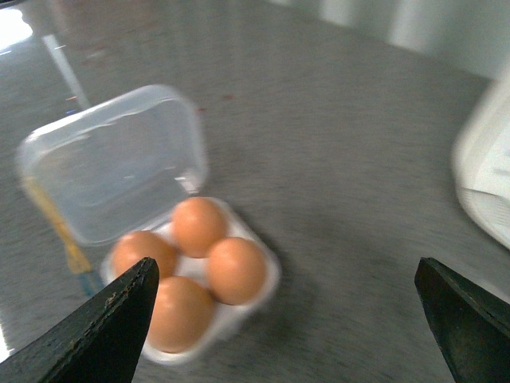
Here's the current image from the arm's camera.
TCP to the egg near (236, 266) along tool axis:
69 mm.
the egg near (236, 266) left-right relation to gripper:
Left.
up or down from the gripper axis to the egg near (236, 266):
Down.
